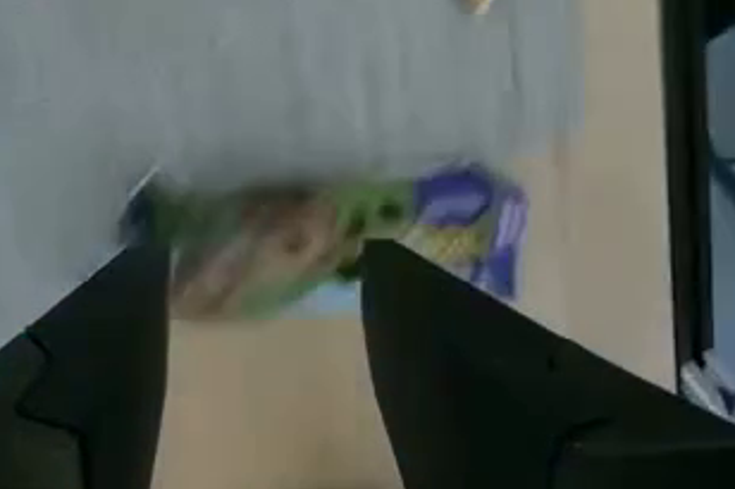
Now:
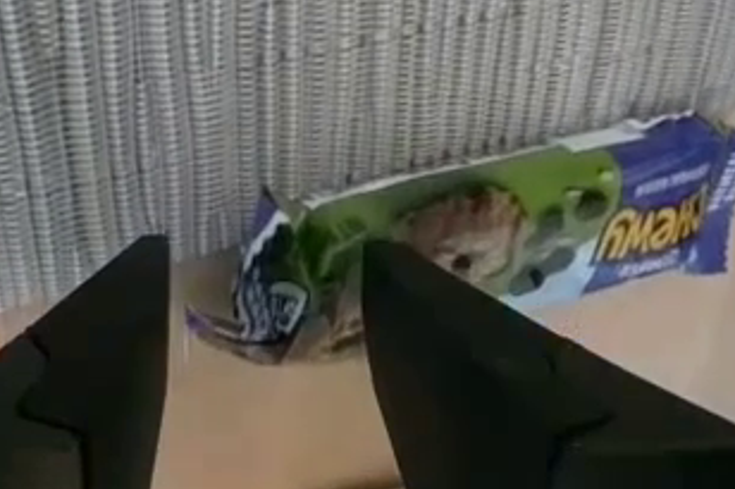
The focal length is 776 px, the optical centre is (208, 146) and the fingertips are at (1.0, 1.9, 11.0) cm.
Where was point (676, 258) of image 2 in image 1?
[467, 271]
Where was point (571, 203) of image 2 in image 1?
[374, 207]
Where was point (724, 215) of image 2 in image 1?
[508, 253]
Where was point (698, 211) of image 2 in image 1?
[482, 241]
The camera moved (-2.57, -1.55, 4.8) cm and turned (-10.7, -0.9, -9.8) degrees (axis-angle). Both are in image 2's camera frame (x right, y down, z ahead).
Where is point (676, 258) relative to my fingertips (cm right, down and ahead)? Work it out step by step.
In image 1: (467, 271)
Lens distortion: small
Corrected for the turn = (467, 271) rotated by (10.7, 0.9, 9.8) degrees = (463, 169)
Shift in x = 463 − 676 = -213 px
Pixels from centre = 463 − 208 = 255 px
Depth = (focal length × move right − pixels from centre × move ahead) ÷ shift = (776 × (-2.57) − 255 × 4.8) ÷ (-213) = (-1994.32 − 1224) ÷ (-213) = -3218.32 ÷ (-213) = 15.1 cm
Right of the camera = (x − centre x) × depth ÷ focal length = (676 − 208) × 15.1 ÷ 776 = 9.1 cm
Down from the camera = (y − centre y) × depth ÷ focal length = (258 − 146) × 15.1 ÷ 776 = 2.2 cm
Offset = (right, down, depth) − fingertips = (9.1, 2.2, 15.1) − (1.0, 1.9, 11.0) = (8.1, 0.3, 4.1) cm
Between the fingers? no
